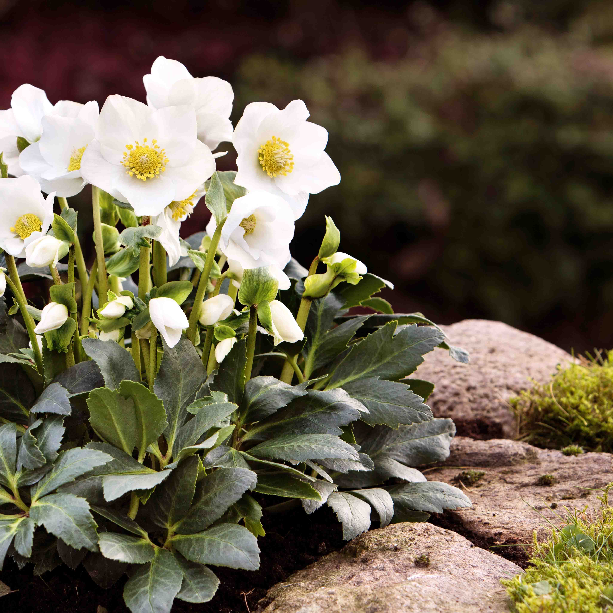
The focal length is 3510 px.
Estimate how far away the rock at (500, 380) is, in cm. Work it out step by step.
Endpoints: (534, 334), (456, 434)
True size ≈ 8.8 cm
Apparent size = √((534 - 456)² + (434 - 334)²) = 127 px
Distance from the camera = focal length × true size / apparent size = 3510 × 8.8 / 127 = 243.2 cm
